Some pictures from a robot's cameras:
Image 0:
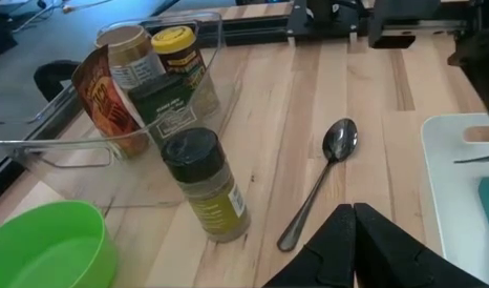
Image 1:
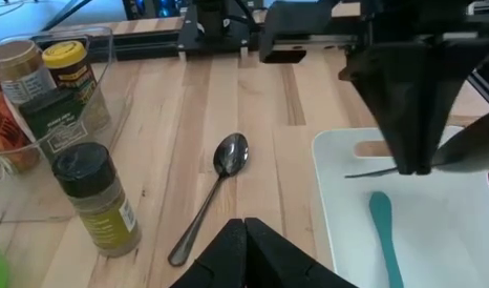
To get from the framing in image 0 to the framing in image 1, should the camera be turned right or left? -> right
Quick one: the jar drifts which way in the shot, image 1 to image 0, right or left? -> right
